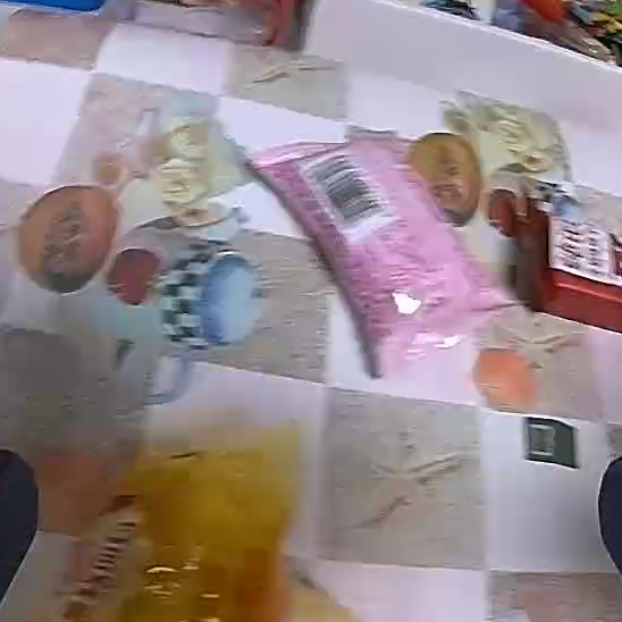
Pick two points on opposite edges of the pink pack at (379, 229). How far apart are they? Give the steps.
True size ≈ 9.3 cm
Edges: (330, 143), (447, 346)
Size in pixels = sqrt((447 - 330)^2 + (346 - 143)^2) = 234 px
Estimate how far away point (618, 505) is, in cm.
10.1
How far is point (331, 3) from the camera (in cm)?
36.4
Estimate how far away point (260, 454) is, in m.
0.179
